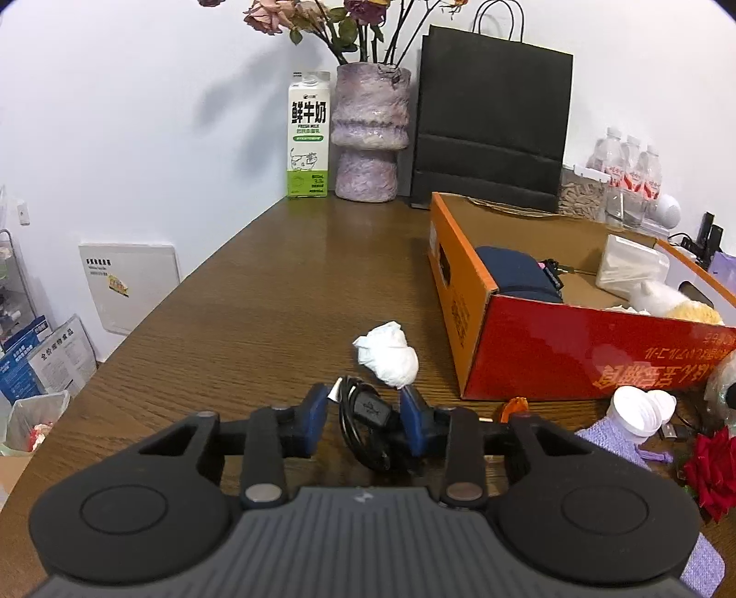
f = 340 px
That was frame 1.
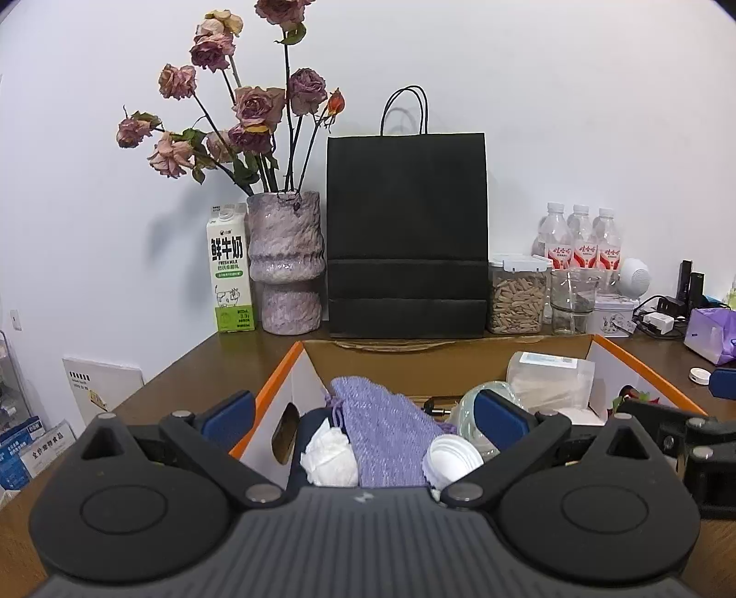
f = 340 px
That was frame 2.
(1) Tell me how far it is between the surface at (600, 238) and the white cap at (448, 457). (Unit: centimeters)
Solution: 59.0 cm
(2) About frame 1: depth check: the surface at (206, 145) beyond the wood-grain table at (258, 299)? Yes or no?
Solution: yes
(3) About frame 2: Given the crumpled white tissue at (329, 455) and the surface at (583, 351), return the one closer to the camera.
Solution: the crumpled white tissue at (329, 455)
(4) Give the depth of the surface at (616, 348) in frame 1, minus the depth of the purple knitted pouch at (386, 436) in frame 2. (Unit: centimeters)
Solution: -5.3 cm
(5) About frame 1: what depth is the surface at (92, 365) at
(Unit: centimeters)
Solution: 103.8 cm
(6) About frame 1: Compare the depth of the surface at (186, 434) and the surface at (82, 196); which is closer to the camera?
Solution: the surface at (186, 434)
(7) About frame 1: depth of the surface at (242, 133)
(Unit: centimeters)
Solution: 63.2 cm
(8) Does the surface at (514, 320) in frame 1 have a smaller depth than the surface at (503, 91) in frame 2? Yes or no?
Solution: yes
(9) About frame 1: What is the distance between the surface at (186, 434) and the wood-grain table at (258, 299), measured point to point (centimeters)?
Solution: 20.7 cm
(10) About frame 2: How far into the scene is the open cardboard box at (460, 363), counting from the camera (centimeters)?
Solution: 34.4 cm
